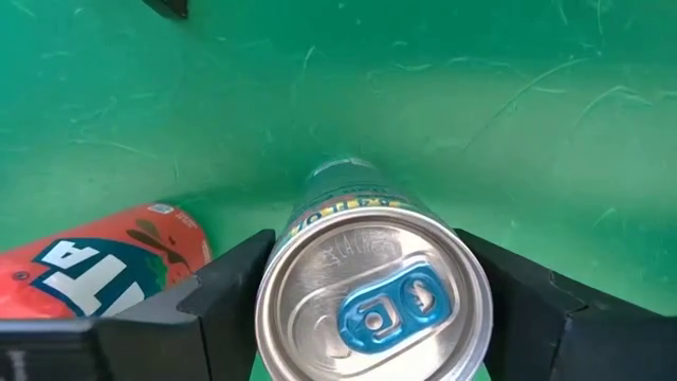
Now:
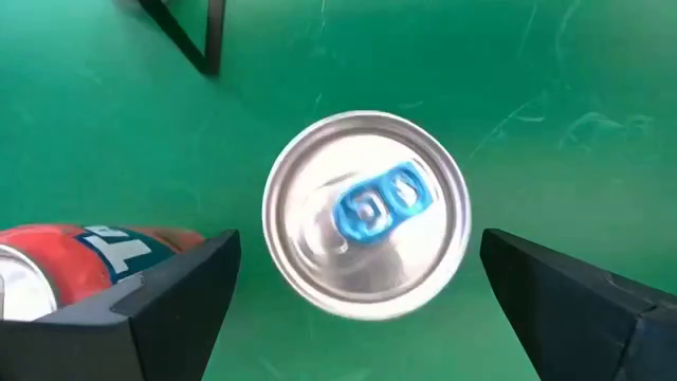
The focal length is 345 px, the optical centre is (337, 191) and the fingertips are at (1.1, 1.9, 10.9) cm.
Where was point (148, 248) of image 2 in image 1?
[123, 262]
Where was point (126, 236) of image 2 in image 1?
[95, 254]
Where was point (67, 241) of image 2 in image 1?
[26, 294]
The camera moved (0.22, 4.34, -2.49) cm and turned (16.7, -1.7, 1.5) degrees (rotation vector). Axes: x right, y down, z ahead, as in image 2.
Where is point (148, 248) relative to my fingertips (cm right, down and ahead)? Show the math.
Same point in image 1: (123, 262)
Lens distortion: small
Corrected for the turn = (123, 262) rotated by (-16.7, 1.7, -1.5) degrees = (117, 381)
Shift in y = 381 - 248 = 133 px
Pixels from centre = 381 - 191 = 190 px
Depth = (focal length * move down - pixels from centre * move ahead) / shift = (345 * 4.34 - 190 * (-2.49)) / 133 = (1497.3 - (-473.1)) / 133 = 1970.4 / 133 = 14.8 cm
Right of the camera = (x - centre x) * depth / focal length = (148 - 337) * 14.8 / 345 = -8.1 cm
Down from the camera = (y - centre y) * depth / focal length = (248 - 191) * 14.8 / 345 = 2.4 cm
From the fingertips = (right, down, depth) - fingertips = (-8.1, 2.4, 14.8) - (1.1, 1.9, 10.9) = (-9.2, 0.5, 3.9) cm
Is that point where the fingertips would close? no
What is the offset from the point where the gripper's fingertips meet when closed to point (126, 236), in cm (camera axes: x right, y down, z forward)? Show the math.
Same point in image 1: (95, 254)
Lens distortion: small
Corrected for the turn = (95, 254) rotated by (-16.7, 1.7, -1.5) degrees = (89, 372)
Shift in y = 372 - 236 = 136 px
Pixels from centre = 372 - 191 = 181 px
Depth = (focal length * move down - pixels from centre * move ahead) / shift = (345 * 4.34 - 181 * (-2.49)) / 136 = (1497.3 - (-450.69)) / 136 = 1947.99 / 136 = 14.3 cm
Right of the camera = (x - centre x) * depth / focal length = (126 - 337) * 14.3 / 345 = -8.7 cm
Down from the camera = (y - centre y) * depth / focal length = (236 - 191) * 14.3 / 345 = 1.9 cm
From the fingertips = (right, down, depth) - fingertips = (-8.7, 1.9, 14.3) - (1.1, 1.9, 10.9) = (-9.8, 0.0, 3.4) cm
Is that point where the fingertips would close? no
